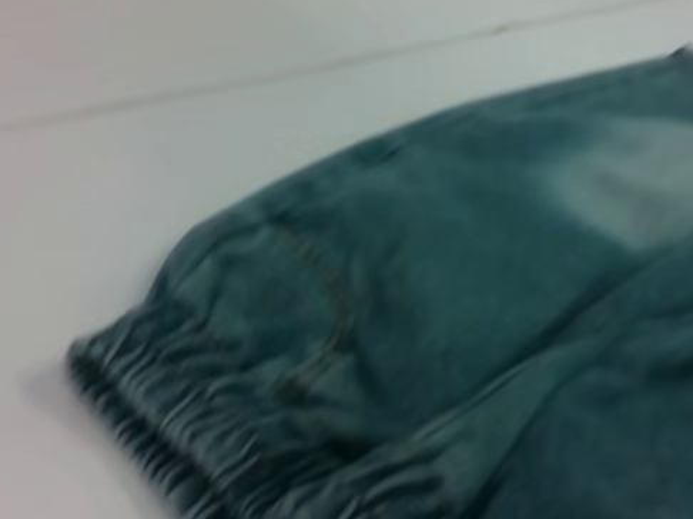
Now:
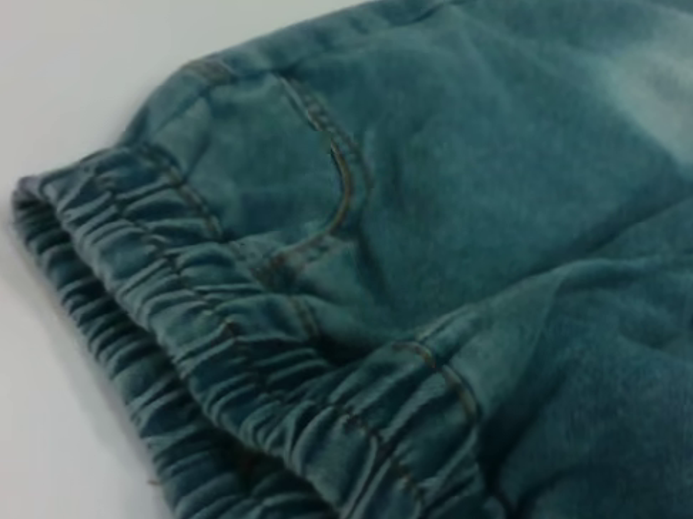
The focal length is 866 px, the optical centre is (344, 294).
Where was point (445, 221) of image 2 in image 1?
[427, 328]
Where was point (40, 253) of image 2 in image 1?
[95, 399]
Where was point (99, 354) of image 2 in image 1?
[153, 477]
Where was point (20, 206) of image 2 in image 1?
[74, 363]
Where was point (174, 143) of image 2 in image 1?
[192, 294]
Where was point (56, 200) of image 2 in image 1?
[103, 355]
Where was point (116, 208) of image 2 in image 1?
[152, 355]
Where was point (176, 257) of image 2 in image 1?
[205, 389]
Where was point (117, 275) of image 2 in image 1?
[159, 410]
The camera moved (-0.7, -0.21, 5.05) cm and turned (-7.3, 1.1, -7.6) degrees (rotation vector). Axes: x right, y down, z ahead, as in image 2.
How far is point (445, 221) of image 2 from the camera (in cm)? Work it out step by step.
Same point in image 1: (427, 328)
Lens distortion: small
With the camera's turn undone = (427, 328) rotated by (7.3, -1.1, 7.6) degrees = (413, 227)
Parallax in x = 413 − 445 = -32 px
Pixels from centre = 413 − 344 = 69 px
Depth = (focal length × move right − pixels from centre × move ahead) / parallax = (866 × (-0.7) − 69 × 5.05) / (-32) = (-606.2 − 348.45) / (-32) = -954.65 / (-32) = 29.8 cm
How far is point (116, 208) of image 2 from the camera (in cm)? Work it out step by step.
Same point in image 1: (152, 355)
Lens distortion: small
With the camera's turn undone = (152, 355) rotated by (7.3, -1.1, 7.6) degrees = (135, 218)
Parallax in x = 135 − 116 = 19 px
Pixels from centre = 135 − 344 = -209 px
Depth = (focal length × move right − pixels from centre × move ahead) / parallax = (866 × (-0.7) − (-209) × 5.05) / 19 = (-606.2 − (-1055.45)) / 19 = 449.25 / 19 = 23.6 cm
